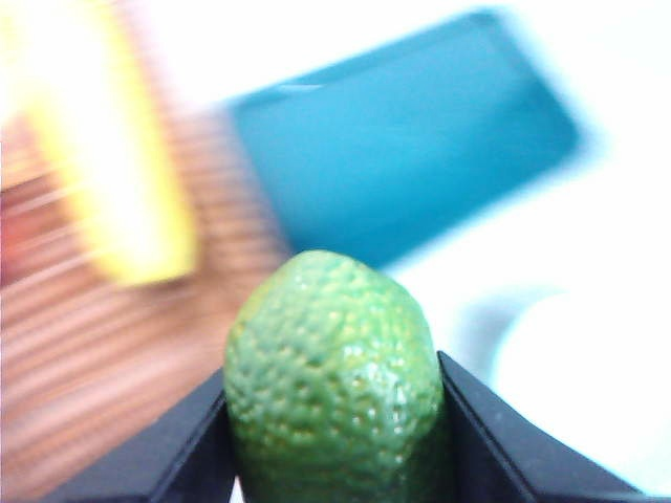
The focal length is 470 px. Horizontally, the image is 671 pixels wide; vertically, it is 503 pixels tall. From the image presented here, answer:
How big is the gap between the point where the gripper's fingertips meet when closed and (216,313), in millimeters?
181

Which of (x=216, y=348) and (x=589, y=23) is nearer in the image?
(x=216, y=348)

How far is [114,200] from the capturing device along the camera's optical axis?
0.256 m

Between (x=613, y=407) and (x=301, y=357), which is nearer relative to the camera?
(x=301, y=357)

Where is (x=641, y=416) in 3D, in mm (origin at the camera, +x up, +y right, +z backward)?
(-110, 199, -319)

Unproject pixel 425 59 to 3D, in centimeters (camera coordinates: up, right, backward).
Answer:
(15.0, 6.3, -37.0)

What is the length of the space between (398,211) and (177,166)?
0.147 metres

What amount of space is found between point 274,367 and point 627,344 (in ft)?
1.069

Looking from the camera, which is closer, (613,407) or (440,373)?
(440,373)

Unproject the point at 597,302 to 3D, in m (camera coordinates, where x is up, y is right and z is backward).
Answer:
(-0.035, 0.179, -0.338)

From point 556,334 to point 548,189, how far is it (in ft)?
0.355

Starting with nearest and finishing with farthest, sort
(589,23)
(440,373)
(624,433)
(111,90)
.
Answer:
(440,373), (111,90), (624,433), (589,23)

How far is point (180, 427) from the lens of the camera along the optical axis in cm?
8.6

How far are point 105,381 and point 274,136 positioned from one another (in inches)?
7.36

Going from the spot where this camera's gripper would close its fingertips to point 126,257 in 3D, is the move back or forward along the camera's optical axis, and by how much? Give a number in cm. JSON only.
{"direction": "forward", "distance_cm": 12.9}

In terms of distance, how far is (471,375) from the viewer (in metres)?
0.107

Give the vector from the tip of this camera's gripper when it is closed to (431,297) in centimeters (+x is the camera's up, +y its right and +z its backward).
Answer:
(-0.1, 5.8, -19.7)

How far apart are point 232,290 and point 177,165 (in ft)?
0.268

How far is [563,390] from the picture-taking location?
0.316 m

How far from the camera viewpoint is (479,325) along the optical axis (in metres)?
0.320

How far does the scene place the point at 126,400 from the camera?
266mm

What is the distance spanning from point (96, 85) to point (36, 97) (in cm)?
3.8

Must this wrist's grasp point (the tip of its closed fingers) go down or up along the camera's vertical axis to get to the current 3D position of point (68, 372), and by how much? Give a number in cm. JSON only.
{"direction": "down", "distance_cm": 3.7}

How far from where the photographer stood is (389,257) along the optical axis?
1.055 ft

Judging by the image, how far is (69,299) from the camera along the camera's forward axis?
0.905 feet

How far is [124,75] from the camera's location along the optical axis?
0.276m

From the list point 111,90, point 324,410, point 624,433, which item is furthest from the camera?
point 624,433
